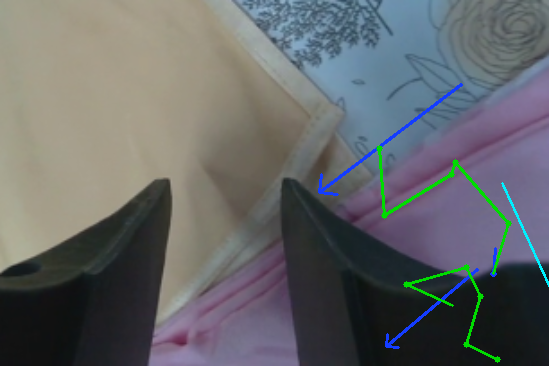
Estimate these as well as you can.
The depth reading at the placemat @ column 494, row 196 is 4.9 inches.
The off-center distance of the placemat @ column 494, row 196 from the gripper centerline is 3.1 inches right.
